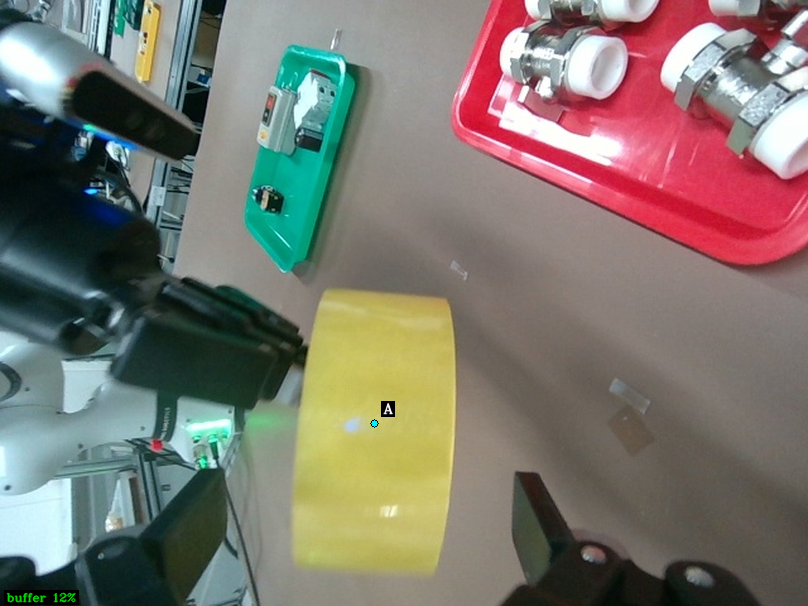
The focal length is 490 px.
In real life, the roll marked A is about 3.6 inches long.
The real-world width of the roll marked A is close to 1.8 inches.
